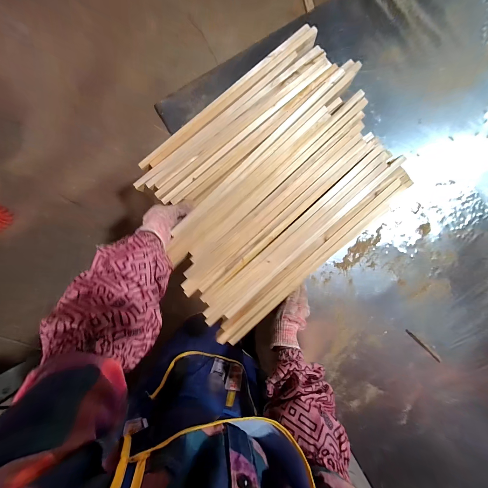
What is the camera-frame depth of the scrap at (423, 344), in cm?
53.4
